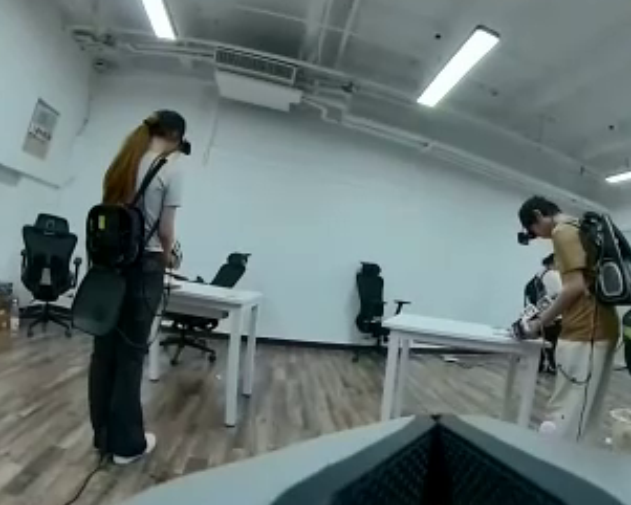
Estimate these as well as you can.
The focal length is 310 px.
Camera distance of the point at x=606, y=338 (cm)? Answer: around 101.2 cm
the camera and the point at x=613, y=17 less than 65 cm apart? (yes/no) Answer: no
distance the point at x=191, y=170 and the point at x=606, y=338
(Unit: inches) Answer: around 165.2 in
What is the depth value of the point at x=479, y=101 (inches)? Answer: around 143.0 in
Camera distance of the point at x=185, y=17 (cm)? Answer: around 312.5 cm
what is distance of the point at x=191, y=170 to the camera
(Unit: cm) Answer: around 382.5 cm
